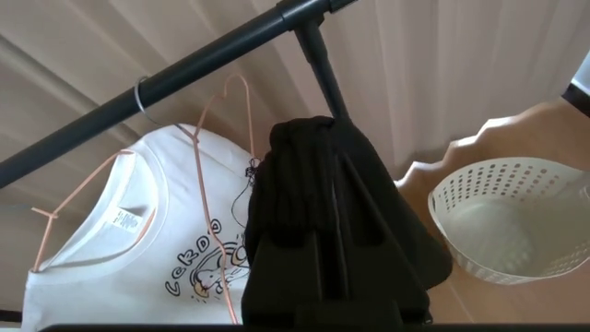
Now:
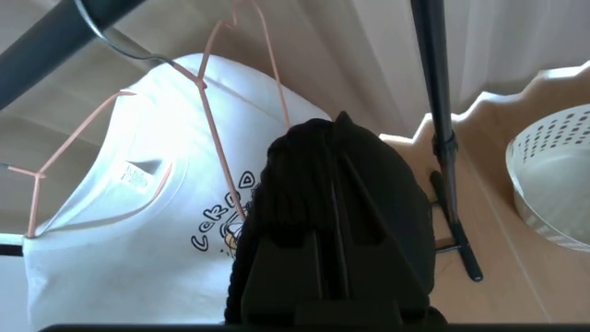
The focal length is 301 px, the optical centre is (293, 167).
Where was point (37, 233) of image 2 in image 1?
[40, 269]
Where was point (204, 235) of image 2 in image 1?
[176, 282]
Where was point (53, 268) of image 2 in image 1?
[48, 305]
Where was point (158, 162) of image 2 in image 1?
[144, 208]
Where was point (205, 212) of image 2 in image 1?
[178, 256]
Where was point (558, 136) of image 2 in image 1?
[468, 188]
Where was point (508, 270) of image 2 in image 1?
[452, 310]
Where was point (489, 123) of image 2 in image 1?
[419, 181]
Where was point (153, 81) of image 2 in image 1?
[145, 143]
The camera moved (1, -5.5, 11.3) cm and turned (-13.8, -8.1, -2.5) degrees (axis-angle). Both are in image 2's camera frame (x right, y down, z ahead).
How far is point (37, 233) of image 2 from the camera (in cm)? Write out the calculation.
Match in image 1: (40, 269)
Lens distortion: small
With the camera's turn undone = (40, 269) rotated by (13.8, 8.1, 2.5) degrees = (112, 178)
Parallax in x = 112 − 37 = 75 px
Pixels from centre = 112 − 293 = -181 px
Depth = (focal length × move right − pixels from centre × move ahead) / parallax = (301 × 1 − (-181) × 11.3) / 75 = (301 − (-2045.3)) / 75 = 2346.3 / 75 = 31.3 cm
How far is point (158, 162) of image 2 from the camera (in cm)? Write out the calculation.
Match in image 1: (144, 208)
Lens distortion: small
With the camera's turn undone = (144, 208) rotated by (13.8, 8.1, 2.5) degrees = (194, 130)
Parallax in x = 194 − 158 = 36 px
Pixels from centre = 194 − 293 = -99 px
Depth = (focal length × move right − pixels from centre × move ahead) / parallax = (301 × 1 − (-99) × 11.3) / 36 = (301 − (-1118.7)) / 36 = 1419.7 / 36 = 39.4 cm
